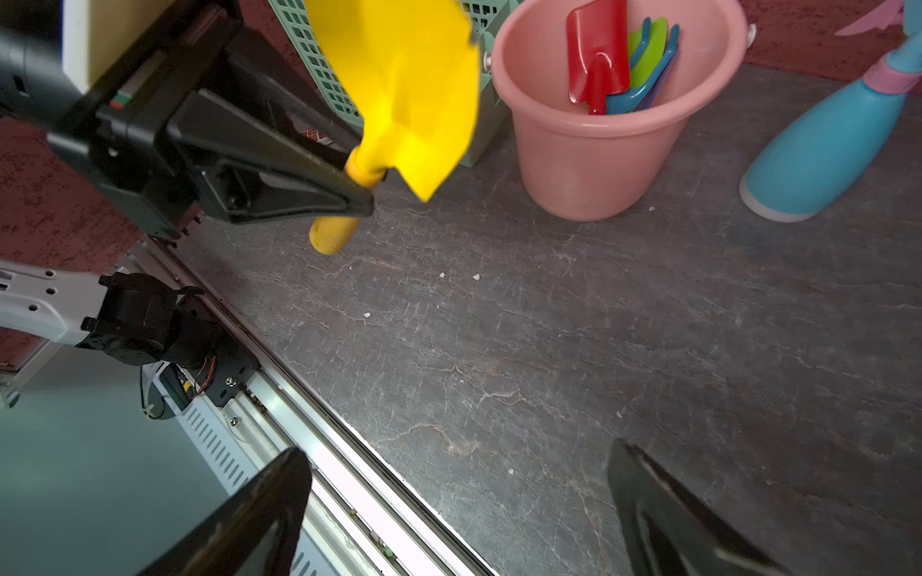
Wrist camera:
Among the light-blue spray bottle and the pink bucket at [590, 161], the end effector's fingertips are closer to the pink bucket.
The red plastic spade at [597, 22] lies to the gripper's right.
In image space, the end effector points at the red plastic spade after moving up.
